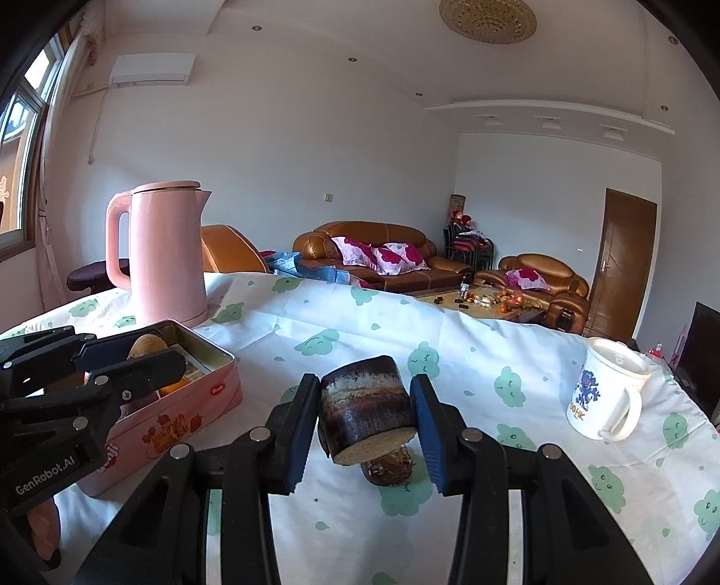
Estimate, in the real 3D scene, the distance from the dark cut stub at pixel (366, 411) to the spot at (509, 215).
4.50 m
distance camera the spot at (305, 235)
2.67 m
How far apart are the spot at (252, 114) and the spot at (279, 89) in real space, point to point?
0.41 m
